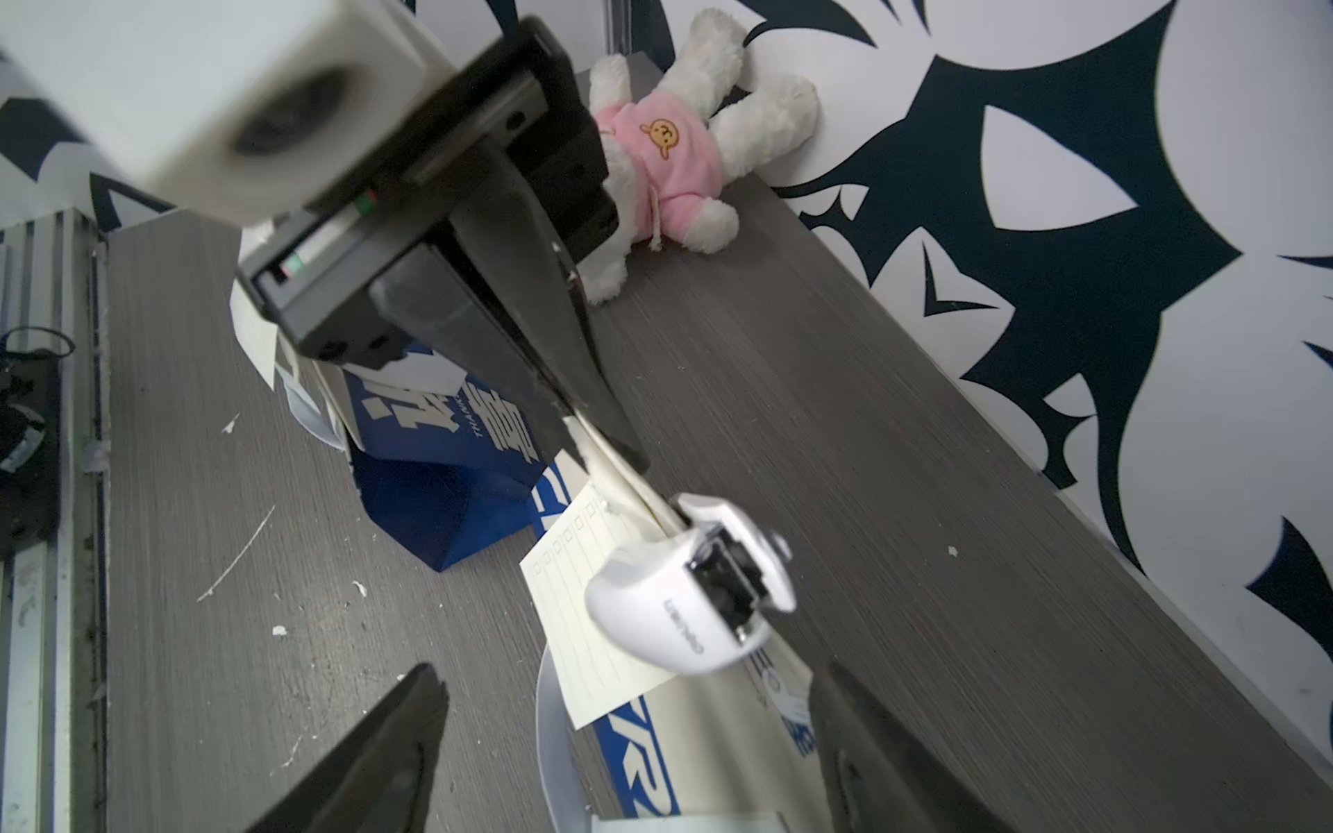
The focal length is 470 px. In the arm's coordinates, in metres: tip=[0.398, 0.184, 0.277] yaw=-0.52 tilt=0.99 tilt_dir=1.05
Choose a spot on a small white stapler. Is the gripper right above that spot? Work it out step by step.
Small white stapler: pixel (693, 590)
Where the gripper would land: (643, 693)
Offset right in the picture ~ 0.010 m
Offset up in the picture ~ 0.014 m
Picture right, in the arm's axes = (cos(yaw), sin(yaw)) = (cos(-0.52), sin(-0.52)) = (0.868, -0.497)
Picture up, in the arm's axes = (-sin(yaw), cos(yaw)) = (0.497, 0.868)
Move = offset right * picture right + offset up * picture up = 0.010 * (0.868, -0.497) + 0.014 * (0.497, 0.868) = (0.016, 0.007) m
New position = tip + move = (0.398, 0.184) + (0.016, 0.007) = (0.414, 0.191) m
Distance to move = sqrt(0.016**2 + 0.007**2) = 0.017 m
Lined up (within 0.02 m)? 0.017 < 0.02, so yes
